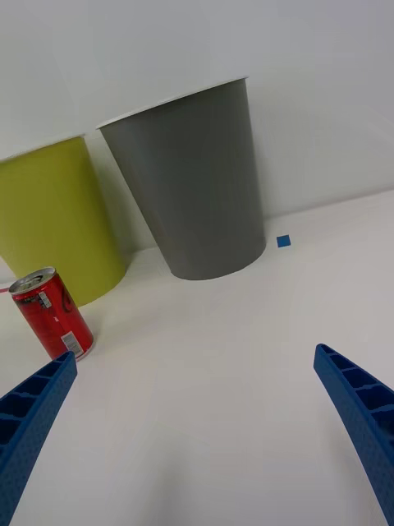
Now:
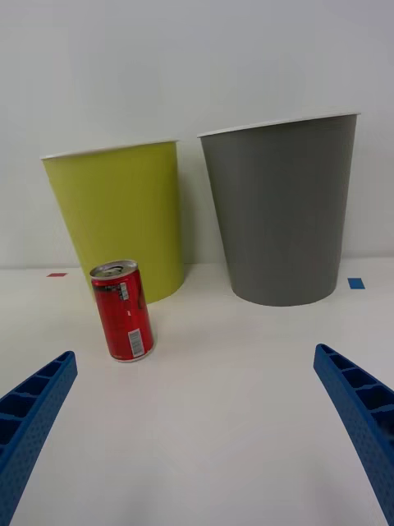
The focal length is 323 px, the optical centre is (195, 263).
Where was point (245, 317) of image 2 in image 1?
[182, 296]
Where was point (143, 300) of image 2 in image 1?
[69, 303]
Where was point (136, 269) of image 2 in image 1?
[54, 274]
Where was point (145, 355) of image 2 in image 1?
[85, 354]
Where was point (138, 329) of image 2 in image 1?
[70, 332]
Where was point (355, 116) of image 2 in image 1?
[242, 80]
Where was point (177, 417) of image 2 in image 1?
[115, 408]
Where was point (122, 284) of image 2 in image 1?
[41, 293]
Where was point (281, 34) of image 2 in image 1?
[165, 2]
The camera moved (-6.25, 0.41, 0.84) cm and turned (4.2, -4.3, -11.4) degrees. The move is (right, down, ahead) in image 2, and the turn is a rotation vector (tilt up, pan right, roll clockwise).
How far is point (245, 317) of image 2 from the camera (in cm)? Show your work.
In image 1: (182, 296)
Lens distortion: small
Without the rotation = (182, 296) rotated by (-4.2, 4.3, 11.4) degrees = (197, 319)
Parallax in x = 197 − 245 = -48 px
Pixels from centre = 197 − 195 = 2 px
Depth = (focal length × move right − pixels from centre × move ahead) / parallax = (323 × (-6.25) − 2 × 0.84) / (-48) = (-2018.75 − 1.68) / (-48) = -2020.43 / (-48) = 42.1 cm
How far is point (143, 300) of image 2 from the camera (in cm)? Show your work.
In image 1: (69, 303)
Lens distortion: small
Without the rotation = (69, 303) rotated by (-4.2, 4.3, 11.4) degrees = (87, 303)
Parallax in x = 87 − 143 = -56 px
Pixels from centre = 87 − 195 = -108 px
Depth = (focal length × move right − pixels from centre × move ahead) / parallax = (323 × (-6.25) − (-108) × 0.84) / (-56) = (-2018.75 − (-90.72)) / (-56) = -1928.03 / (-56) = 34.4 cm
